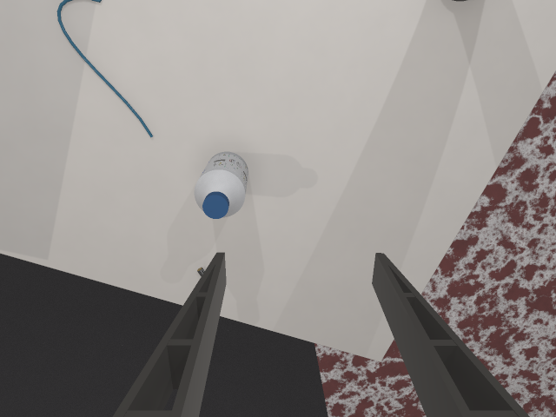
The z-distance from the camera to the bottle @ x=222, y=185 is 44.4 cm.
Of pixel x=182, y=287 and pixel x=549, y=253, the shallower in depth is pixel x=182, y=287.
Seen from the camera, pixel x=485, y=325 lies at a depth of 171.4 cm.
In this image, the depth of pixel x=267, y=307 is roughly 66.0 cm.
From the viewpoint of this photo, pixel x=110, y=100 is 52.4 cm away.
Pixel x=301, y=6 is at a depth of 49.1 cm.
